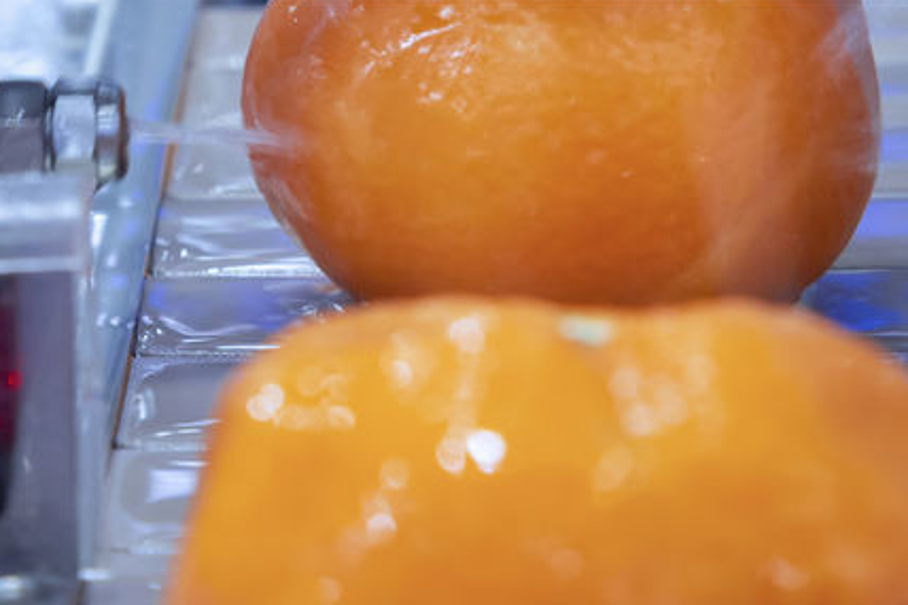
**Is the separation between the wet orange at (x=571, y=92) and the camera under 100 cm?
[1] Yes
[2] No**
1

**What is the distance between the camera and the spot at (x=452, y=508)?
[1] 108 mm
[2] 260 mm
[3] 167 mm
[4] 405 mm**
4

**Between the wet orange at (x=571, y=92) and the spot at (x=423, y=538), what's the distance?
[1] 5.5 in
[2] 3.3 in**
2

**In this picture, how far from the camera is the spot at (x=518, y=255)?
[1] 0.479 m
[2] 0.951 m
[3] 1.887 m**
1

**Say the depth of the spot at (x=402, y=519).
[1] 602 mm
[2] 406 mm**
2

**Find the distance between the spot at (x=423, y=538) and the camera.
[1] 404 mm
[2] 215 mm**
1

